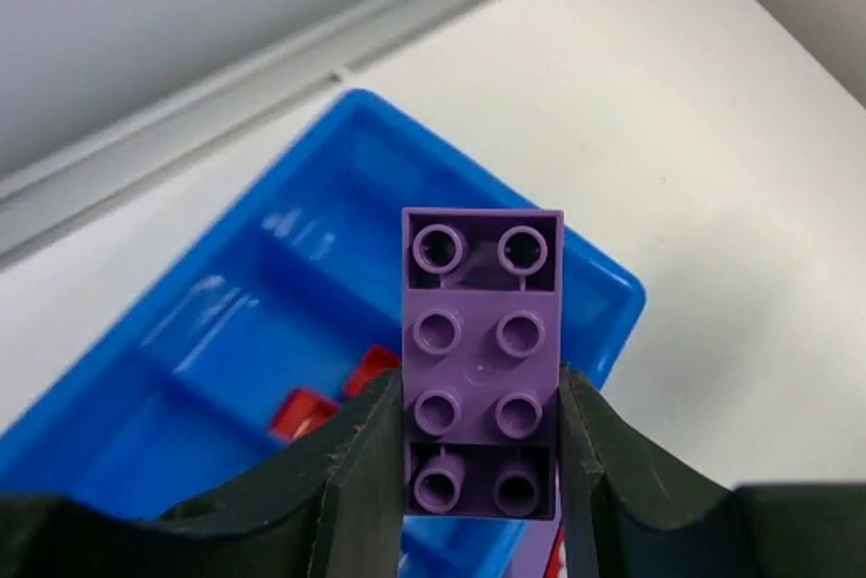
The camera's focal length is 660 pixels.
Query: Please, the length of the purple lego at (481,304)?
[A] 27mm [B] 129mm [C] 13mm [D] 59mm
Result: D
Query: I'd like to know which is nearer the camera: the bright blue plastic tray or the purple lego at (481,304).
[A] the purple lego [B] the bright blue plastic tray
Result: A
Query: Could a parallel gripper set to 42mm close around the purple lego at (481,304)?
[A] Yes [B] No
Result: A
Query: The purple lego at (481,304) from the bright blue plastic tray at (274,308), distance?
[A] 550mm [B] 147mm [C] 284mm [D] 76mm
Result: C
